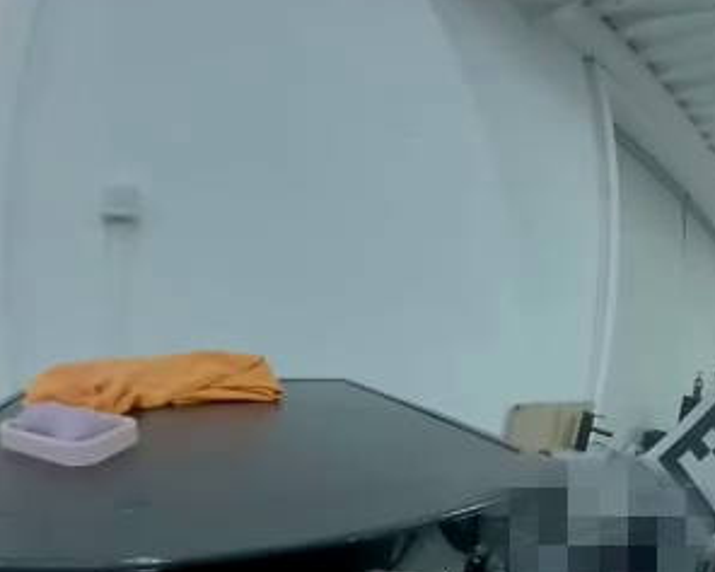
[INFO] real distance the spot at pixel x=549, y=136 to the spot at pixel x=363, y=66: 848 mm
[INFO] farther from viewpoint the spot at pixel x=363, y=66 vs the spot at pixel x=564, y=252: the spot at pixel x=564, y=252
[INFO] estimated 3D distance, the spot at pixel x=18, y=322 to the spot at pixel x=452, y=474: 947 mm
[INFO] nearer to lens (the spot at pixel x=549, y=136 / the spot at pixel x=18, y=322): the spot at pixel x=18, y=322
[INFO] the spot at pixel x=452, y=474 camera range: 275 mm
